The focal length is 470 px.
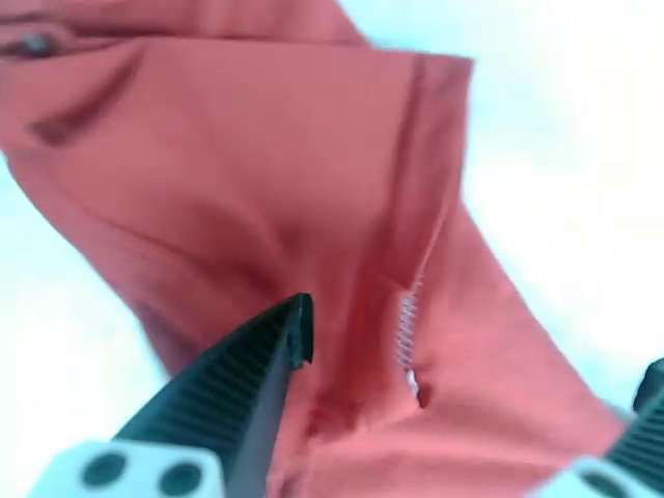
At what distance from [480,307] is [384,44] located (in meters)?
0.088

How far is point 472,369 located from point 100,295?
12.7 centimetres

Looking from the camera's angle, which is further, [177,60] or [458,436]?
[458,436]

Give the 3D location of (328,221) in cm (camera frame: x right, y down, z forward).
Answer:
(-0.5, -0.9, 14.9)

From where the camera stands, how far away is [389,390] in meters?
0.152

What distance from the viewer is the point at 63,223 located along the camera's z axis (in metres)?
0.144

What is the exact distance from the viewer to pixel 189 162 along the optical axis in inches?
5.64

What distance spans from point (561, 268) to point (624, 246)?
0.87 inches

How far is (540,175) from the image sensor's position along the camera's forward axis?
15.4cm

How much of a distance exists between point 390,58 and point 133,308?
0.113 metres

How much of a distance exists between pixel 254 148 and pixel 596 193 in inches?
4.41

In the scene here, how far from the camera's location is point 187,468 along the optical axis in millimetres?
72

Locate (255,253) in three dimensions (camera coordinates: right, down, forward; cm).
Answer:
(-2.8, 0.1, 15.0)

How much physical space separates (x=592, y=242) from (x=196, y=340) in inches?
5.35

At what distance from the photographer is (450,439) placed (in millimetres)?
162

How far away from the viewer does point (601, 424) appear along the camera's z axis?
0.526 feet

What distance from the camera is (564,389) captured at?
0.161m

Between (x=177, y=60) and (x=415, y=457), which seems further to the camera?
(x=415, y=457)

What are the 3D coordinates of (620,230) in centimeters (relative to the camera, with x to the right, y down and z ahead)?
(9.4, -0.6, 15.9)

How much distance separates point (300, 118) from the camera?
14.1cm
